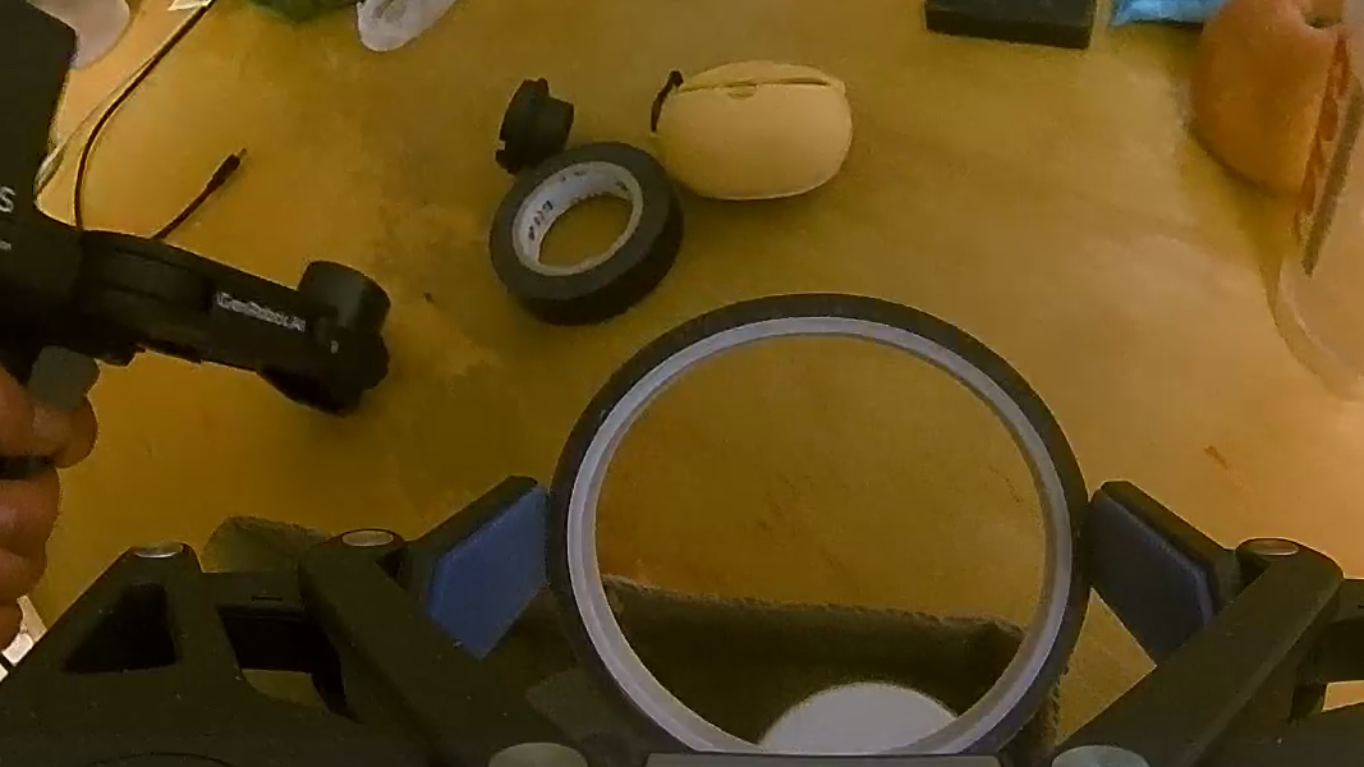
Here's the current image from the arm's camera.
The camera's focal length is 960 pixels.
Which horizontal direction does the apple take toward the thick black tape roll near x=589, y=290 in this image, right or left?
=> left
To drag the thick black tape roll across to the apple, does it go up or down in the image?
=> up
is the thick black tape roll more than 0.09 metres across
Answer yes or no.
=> no
